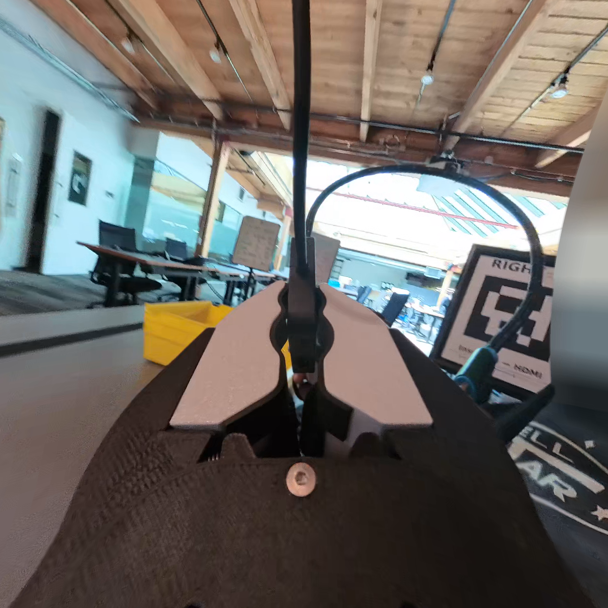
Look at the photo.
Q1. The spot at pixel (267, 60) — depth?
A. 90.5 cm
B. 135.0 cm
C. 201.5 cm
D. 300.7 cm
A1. D

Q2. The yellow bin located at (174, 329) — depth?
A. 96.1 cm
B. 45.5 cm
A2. B

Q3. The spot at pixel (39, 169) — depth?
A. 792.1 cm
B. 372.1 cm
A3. B

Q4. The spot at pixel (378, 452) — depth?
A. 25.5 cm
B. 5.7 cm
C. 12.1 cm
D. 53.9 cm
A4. B

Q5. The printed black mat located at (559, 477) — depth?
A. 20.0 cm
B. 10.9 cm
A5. A

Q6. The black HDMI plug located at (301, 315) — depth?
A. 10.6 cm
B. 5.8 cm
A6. A

